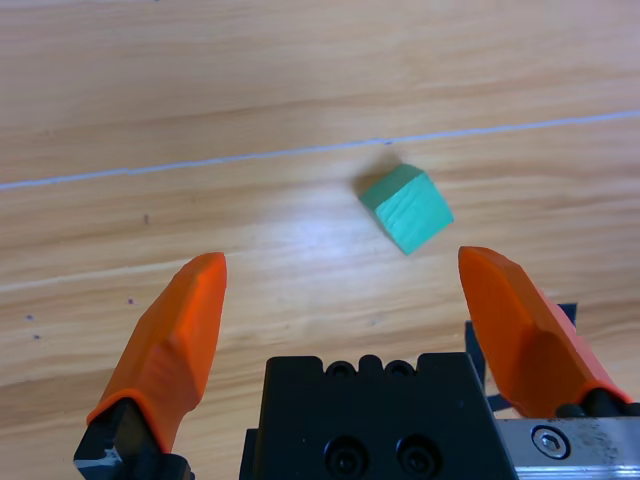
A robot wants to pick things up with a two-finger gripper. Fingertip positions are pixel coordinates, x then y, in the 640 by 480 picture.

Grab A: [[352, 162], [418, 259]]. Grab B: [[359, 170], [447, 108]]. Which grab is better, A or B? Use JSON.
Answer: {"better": "A", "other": "slips"}

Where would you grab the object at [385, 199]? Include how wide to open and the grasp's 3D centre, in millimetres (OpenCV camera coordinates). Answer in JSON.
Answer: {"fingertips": [[363, 231], [435, 176]], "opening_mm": 63, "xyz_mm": [56, -27, 276]}

